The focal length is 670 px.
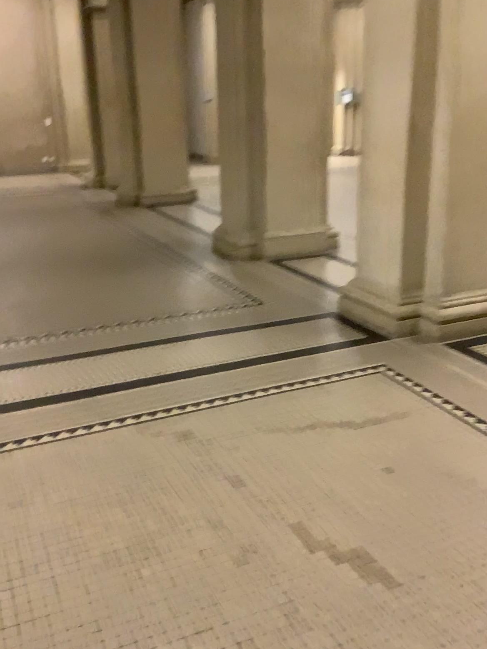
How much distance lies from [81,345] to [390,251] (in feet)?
7.00

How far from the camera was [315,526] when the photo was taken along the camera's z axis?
246 cm

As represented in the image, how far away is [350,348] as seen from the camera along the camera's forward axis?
419 centimetres

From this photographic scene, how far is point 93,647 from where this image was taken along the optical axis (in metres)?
1.94

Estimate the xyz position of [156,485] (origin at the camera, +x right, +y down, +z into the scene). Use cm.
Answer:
(-36, 66, 274)

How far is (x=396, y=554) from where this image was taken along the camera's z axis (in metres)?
2.30

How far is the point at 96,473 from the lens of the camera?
2839mm

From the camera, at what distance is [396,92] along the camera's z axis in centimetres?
413

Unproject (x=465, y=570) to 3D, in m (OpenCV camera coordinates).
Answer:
(0.73, 0.81, 2.21)

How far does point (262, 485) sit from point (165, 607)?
0.75 meters

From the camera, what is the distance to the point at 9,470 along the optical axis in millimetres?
2877

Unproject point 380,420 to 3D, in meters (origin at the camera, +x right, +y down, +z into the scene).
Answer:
(0.67, 0.46, 3.26)

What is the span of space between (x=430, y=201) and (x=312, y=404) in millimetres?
1561

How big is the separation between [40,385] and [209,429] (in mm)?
1109

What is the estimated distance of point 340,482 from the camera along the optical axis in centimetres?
274

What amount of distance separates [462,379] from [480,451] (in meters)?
0.79

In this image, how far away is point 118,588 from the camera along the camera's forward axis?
217cm

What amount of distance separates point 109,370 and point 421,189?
2.21 metres
